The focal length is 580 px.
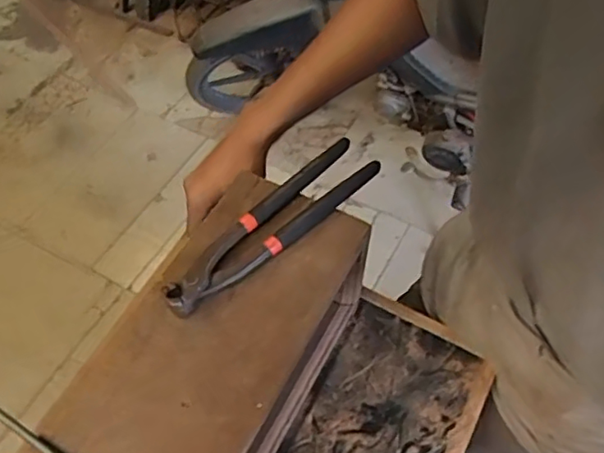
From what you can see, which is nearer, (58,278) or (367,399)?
(367,399)

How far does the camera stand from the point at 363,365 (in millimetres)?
590

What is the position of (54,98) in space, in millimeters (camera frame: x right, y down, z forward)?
(-951, -494, 2185)

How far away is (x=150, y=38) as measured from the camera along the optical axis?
7.746 ft

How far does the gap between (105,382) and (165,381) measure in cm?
4.5

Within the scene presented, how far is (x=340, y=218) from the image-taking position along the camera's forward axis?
0.507 m

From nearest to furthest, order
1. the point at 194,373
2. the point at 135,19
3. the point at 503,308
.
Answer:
the point at 194,373 → the point at 503,308 → the point at 135,19

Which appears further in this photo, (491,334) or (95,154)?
(95,154)

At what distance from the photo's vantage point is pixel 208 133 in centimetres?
203.6

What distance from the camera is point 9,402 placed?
1.423 meters

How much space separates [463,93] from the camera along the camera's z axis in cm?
146.2

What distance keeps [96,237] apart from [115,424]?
1429mm

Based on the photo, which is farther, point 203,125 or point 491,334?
point 203,125

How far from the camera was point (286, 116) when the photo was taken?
0.561m

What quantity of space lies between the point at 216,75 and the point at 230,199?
1.414 meters

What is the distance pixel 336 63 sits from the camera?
1.796 ft

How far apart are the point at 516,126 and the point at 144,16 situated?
2.456 metres

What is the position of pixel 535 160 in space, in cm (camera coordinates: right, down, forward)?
(13.0, -3.7, 33.2)

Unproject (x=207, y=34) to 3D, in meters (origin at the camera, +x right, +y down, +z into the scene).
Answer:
(-0.245, -0.495, 1.490)

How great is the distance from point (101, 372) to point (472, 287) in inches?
13.68

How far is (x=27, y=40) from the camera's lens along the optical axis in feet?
7.777

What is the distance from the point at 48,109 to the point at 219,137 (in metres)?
0.685

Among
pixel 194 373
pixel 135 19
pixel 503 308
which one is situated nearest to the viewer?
pixel 194 373
